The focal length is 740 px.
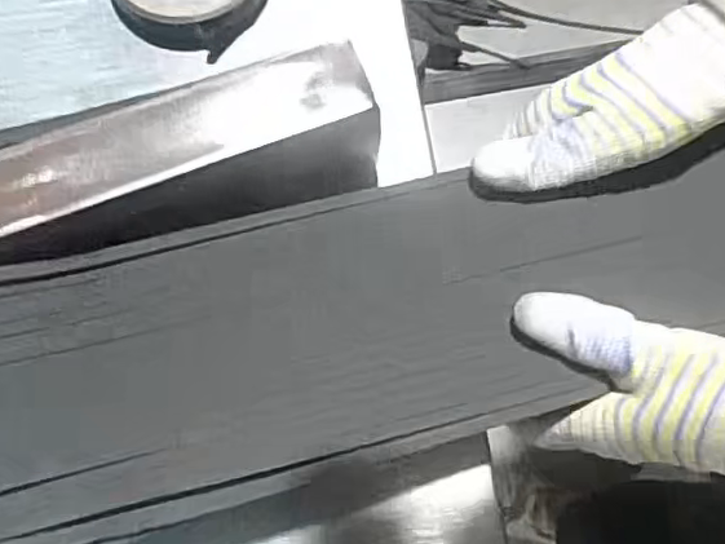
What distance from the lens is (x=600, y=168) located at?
30.7cm

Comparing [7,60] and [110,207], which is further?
[7,60]

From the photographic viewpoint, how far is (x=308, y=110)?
315mm

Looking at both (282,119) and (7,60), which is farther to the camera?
(7,60)

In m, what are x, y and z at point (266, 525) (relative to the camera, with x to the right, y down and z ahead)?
(-0.046, 0.121, 0.353)

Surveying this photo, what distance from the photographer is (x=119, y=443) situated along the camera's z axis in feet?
0.970

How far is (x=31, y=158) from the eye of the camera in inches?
12.26

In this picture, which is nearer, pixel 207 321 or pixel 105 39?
pixel 207 321

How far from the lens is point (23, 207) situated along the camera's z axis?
0.307 meters

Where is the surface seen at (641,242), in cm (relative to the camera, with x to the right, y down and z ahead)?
(12.3, -1.3, 32.5)

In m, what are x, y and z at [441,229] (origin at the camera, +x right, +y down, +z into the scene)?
(0.035, -0.019, 0.323)

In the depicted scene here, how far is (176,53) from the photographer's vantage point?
407 mm

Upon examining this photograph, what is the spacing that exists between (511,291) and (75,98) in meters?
0.258

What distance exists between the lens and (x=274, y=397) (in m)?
0.305

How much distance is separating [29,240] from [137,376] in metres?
0.073

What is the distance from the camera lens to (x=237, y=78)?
1.046ft

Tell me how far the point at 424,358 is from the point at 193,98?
14.8 cm

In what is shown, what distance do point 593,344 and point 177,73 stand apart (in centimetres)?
26.4

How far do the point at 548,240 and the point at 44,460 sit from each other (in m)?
0.227

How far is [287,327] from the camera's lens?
1.031 feet
